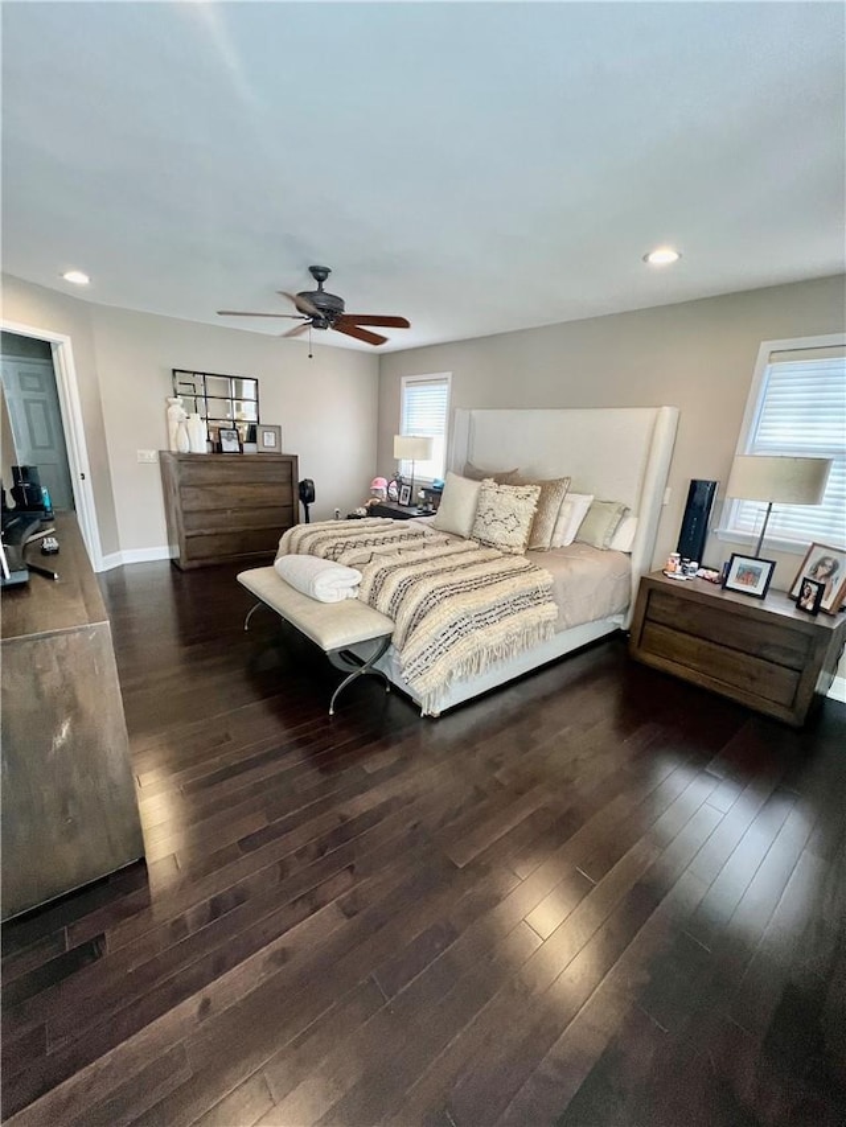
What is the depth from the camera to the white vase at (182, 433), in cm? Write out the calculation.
Edges: (183, 418), (183, 452)
Physical size parallel to the image plane: about 33.2 cm
Apparent size = 452 - 418 = 34 px
Focal length: about 460 px
Distance from the camera = focal length * physical size / apparent size = 460 * 33.2 / 34 = 449.2 cm
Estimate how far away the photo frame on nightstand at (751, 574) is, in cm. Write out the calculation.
Edges: (724, 567), (771, 579)
Physical size parallel to the image plane: about 29.7 cm
Apparent size = sqrt((771 - 724)^2 + (579 - 567)^2) = 49 px
Distance from the camera = focal length * physical size / apparent size = 460 * 29.7 / 49 = 278.8 cm
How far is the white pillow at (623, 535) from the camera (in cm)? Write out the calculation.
Edges: (632, 514), (618, 552)
Physical size parallel to the image plane: about 30.6 cm
Apparent size = sqrt((632 - 618)^2 + (552 - 514)^2) = 40 px
Distance from the camera = focal length * physical size / apparent size = 460 * 30.6 / 40 = 351.9 cm
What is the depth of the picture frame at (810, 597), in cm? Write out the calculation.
Edges: (816, 580), (805, 612)
Physical size parallel to the image plane: about 18.6 cm
Apparent size = sqrt((816 - 805)^2 + (612 - 580)^2) = 34 px
Distance from the camera = focal length * physical size / apparent size = 460 * 18.6 / 34 = 251.6 cm
